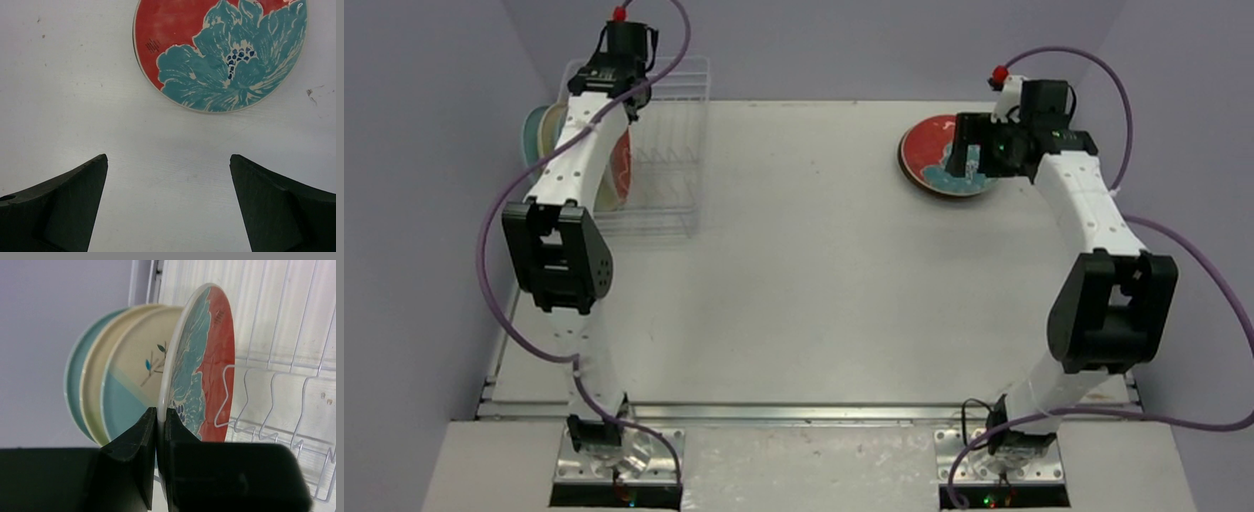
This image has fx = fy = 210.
what depth is the pale blue segment at pixel x=126, y=406 at
(a) 12.5 cm
(b) 7.1 cm
(c) 22.3 cm
-> (c) 22.3 cm
how much deeper in the frame is pixel x=2, y=437 than the teal flower at pixel x=148, y=365
(a) 3.8 cm
(b) 0.9 cm
(c) 2.3 cm
(d) 1.5 cm
-> (a) 3.8 cm
From the camera, how far is pixel x=312, y=280?
(a) 27.0 cm
(b) 13.6 cm
-> (a) 27.0 cm
